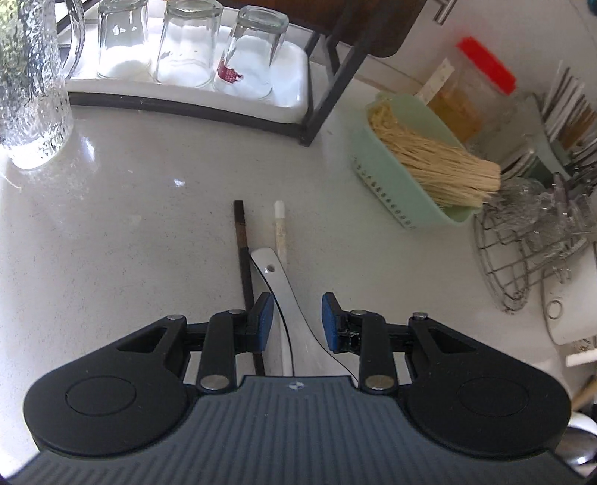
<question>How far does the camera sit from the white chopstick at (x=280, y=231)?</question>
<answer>About 0.214 m.</answer>
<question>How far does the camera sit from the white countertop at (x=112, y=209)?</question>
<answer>About 0.173 m.</answer>
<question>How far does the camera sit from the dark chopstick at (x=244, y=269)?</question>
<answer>About 0.192 m.</answer>
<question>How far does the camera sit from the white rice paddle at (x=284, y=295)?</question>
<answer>About 0.196 m.</answer>
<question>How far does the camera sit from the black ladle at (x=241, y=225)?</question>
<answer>About 0.204 m.</answer>
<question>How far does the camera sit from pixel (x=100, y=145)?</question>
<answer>About 0.186 m.</answer>
